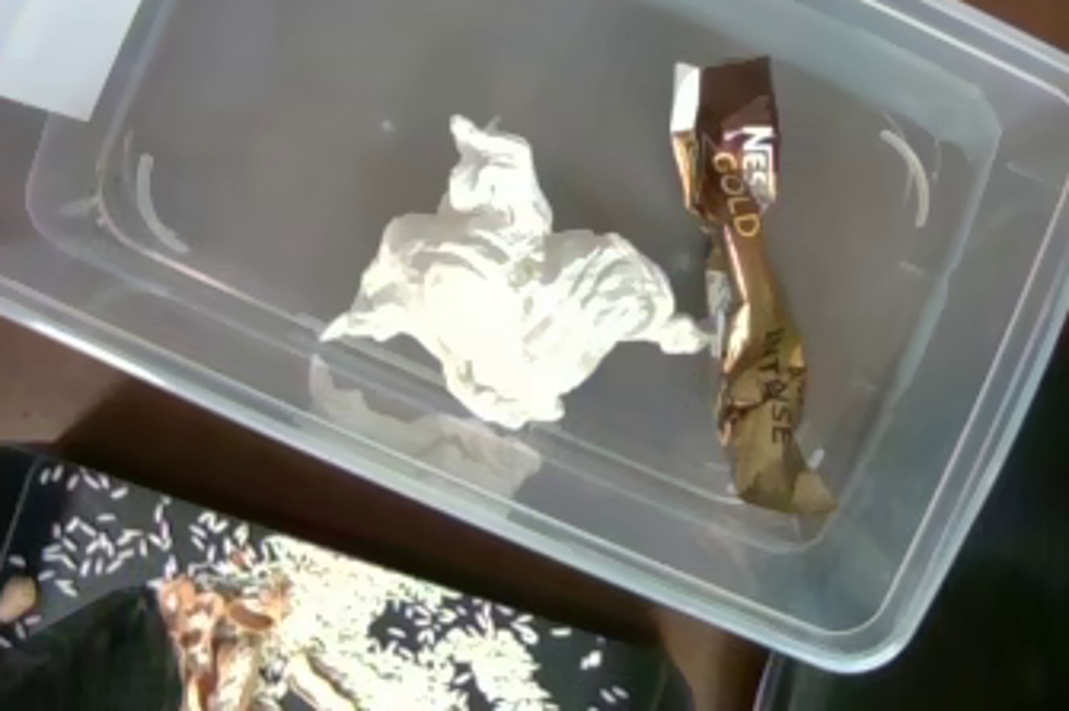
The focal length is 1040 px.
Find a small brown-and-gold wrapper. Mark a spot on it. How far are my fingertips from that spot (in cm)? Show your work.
Where the fingertips would meet: pixel (678, 640), depth ≈ 9.5 cm
Small brown-and-gold wrapper: pixel (725, 109), depth ≈ 34.6 cm
Forward = object depth − fingertip depth = 34.6 − 9.5 = 25.1 cm
Right of the fingertips ≈ 1.3 cm
Down from the fingertips ≈ -8.8 cm
Straight-line distance = √(forward² + right² + down²) = √(25.1² + 1.3² + (-8.8)²) = 26.6 cm
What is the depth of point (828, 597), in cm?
31.8
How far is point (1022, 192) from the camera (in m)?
0.34
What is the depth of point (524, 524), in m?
0.29
